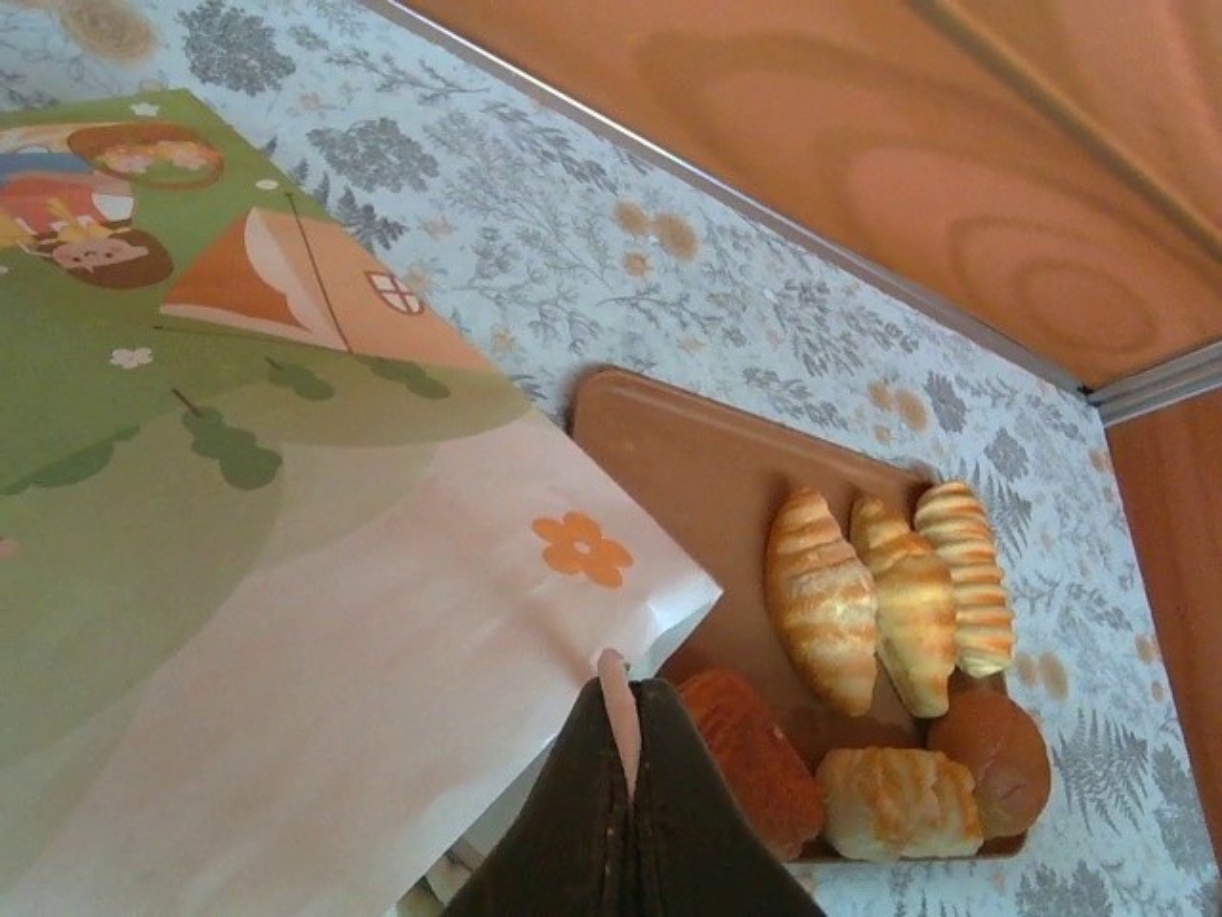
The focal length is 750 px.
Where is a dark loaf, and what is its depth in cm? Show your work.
Pixel: (755, 755)
Edges: (707, 671), (806, 843)
Size in the image = √((806 − 707)² + (843 − 671)²) = 198 px
Real size ≈ 10.1 cm
Depth = focal length × real size ÷ size in the image = 750 × 10.1 ÷ 198 = 38.3 cm
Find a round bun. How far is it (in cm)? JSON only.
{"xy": [993, 755], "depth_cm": 47.2}
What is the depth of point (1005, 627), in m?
0.533
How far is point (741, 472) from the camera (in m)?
0.499
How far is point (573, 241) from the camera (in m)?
0.496
